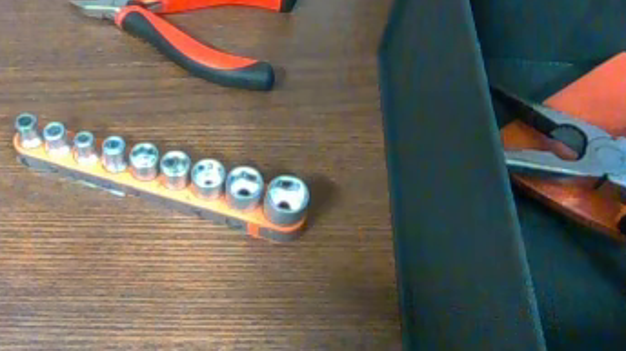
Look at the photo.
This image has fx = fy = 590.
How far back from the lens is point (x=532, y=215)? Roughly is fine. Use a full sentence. Point (x=532, y=215) is at a depth of 10 inches.
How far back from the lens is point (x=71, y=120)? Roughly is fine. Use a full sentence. Point (x=71, y=120) is at a depth of 10 inches.
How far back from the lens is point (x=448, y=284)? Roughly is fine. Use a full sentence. Point (x=448, y=284) is at a depth of 7 inches.
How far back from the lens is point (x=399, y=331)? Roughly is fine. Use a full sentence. Point (x=399, y=331) is at a depth of 9 inches.
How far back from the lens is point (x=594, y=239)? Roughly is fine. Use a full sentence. Point (x=594, y=239) is at a depth of 10 inches.
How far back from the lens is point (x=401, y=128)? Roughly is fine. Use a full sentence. Point (x=401, y=128) is at a depth of 10 inches.
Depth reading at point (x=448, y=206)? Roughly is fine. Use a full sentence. The estimated depth of point (x=448, y=206) from the camera is 8 inches.
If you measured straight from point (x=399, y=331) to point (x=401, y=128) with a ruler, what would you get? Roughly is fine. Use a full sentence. The Euclidean distance from point (x=399, y=331) to point (x=401, y=128) measures 3 inches.
